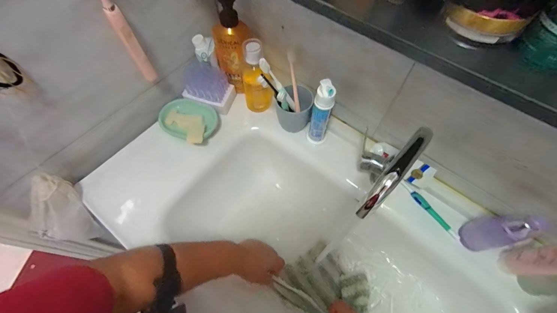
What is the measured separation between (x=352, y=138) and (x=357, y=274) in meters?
0.315

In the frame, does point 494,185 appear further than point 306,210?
No

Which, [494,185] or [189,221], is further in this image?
[189,221]

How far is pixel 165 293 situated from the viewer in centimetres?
38.8

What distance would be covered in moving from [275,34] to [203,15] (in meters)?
0.176

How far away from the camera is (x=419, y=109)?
18.30 inches

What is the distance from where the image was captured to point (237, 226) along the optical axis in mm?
633

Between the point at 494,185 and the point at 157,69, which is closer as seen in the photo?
the point at 494,185

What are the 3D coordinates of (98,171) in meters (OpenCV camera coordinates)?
(-0.401, 0.034, 0.581)

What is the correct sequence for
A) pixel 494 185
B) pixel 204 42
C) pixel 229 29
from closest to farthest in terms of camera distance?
pixel 494 185, pixel 229 29, pixel 204 42

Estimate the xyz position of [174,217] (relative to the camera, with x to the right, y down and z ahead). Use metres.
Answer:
(-0.228, 0.135, 0.574)

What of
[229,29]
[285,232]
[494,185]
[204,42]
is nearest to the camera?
[494,185]

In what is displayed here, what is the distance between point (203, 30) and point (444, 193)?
0.629m

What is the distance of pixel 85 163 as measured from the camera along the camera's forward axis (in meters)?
0.578

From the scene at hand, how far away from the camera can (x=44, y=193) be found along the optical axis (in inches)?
19.33

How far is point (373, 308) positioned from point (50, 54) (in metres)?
0.783

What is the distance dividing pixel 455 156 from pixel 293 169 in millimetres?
338

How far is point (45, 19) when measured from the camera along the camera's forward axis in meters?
0.398

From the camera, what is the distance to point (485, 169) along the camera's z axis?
0.428 m

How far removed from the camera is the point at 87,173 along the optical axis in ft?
1.915

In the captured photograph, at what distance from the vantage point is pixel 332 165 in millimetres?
648

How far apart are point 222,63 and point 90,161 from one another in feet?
1.214

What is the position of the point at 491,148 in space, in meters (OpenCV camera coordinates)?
(0.332, -0.012, 0.405)
